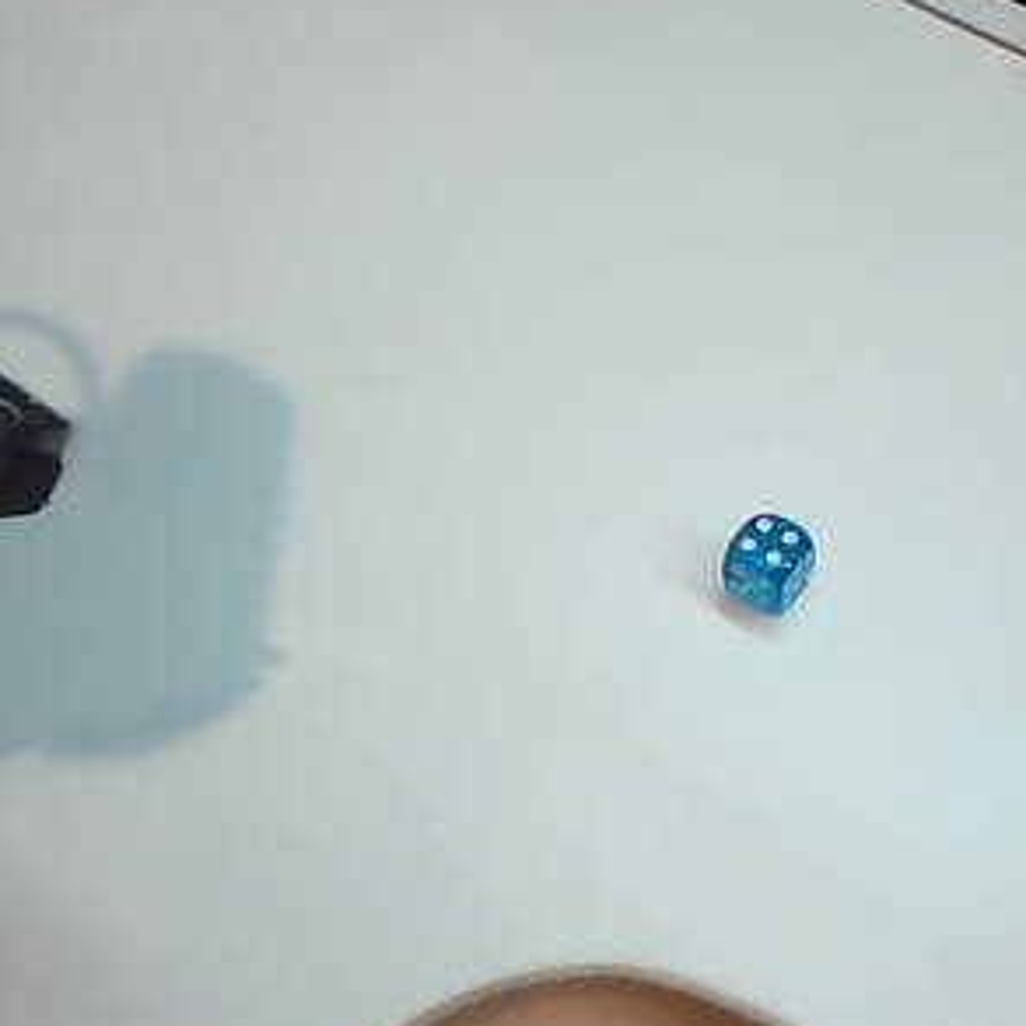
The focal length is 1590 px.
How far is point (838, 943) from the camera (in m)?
0.226
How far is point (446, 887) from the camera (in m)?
0.231
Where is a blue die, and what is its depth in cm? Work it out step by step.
Position in the image: (765, 565)
Edge pixels: (749, 601), (789, 522)
Apparent span = √((789 − 749)² + (601 − 522)²) = 89 px
Real span ≈ 1.4 cm
Depth = focal length × real span ÷ apparent span = 1590 × 1.4 ÷ 89 = 25.0 cm
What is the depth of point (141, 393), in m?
0.293
